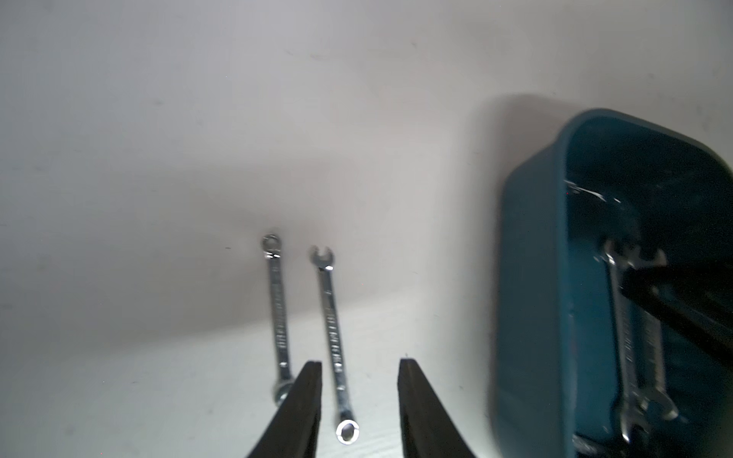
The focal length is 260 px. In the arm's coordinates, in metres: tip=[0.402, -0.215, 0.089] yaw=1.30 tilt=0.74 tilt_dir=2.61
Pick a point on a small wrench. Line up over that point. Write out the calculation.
Small wrench: pixel (333, 337)
Spot straight below the gripper: (337, 336)
Offset right in the image ≈ -0.002 m
Offset up in the image ≈ 0.000 m
Image right, in the arm's axes = (cos(yaw), sin(yaw)) = (cos(1.30), sin(1.30)) = (0.267, 0.964)
Image up, in the arm's axes = (-sin(yaw), cos(yaw)) = (-0.964, 0.267)
Move = offset right × image right + offset up × image up = -0.002 × (0.267, 0.964) + 0.000 × (-0.964, 0.267) = (-0.001, -0.002) m
Target = tip + move = (0.402, -0.215) + (-0.001, -0.002) = (0.401, -0.217) m
Length of the move = √((-0.001)² + (-0.002)²) = 0.002 m
Lined up before the move (within 0.02 m)? 0.002 < 0.02, so yes
